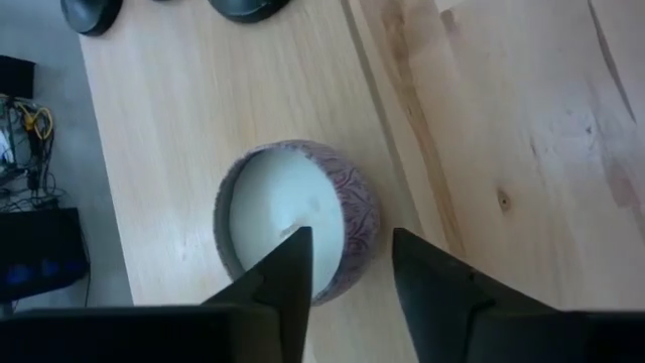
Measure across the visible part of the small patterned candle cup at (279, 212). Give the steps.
Real size ≈ 6.1 cm
Edges: (218, 193), (376, 243)
Size in pixels = √((376 − 218)² + (243 − 193)²) = 166 px
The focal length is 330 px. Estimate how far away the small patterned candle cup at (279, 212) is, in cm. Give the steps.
Distance = focal length × real size / size in pixels = 330 × 6.1 / 166 = 12.1 cm
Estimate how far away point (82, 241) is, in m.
1.979
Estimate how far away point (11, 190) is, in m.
2.213
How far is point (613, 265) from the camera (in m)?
0.211
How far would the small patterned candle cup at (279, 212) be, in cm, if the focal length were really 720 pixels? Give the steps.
Distance = focal length × real size / size in pixels = 720 × 6.1 / 166 = 26.5 cm
